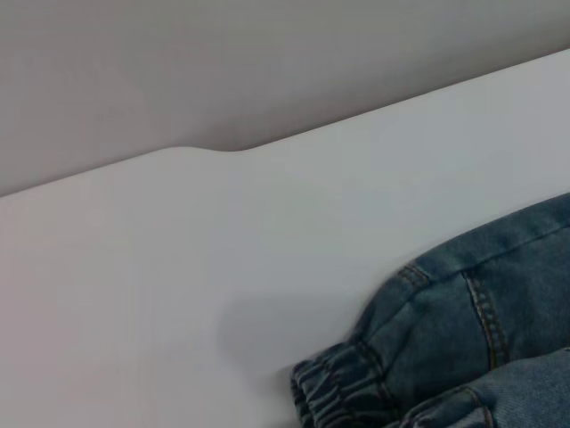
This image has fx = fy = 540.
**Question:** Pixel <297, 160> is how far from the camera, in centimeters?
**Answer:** 39.1 cm.

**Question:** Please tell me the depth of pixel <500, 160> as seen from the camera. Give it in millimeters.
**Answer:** 380 mm.

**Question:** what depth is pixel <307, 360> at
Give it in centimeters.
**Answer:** 30.3 cm.

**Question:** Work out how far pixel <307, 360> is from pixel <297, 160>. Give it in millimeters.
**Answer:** 150 mm.

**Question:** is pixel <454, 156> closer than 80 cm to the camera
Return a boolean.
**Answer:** True

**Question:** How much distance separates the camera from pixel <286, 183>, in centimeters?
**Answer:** 38.0 cm.

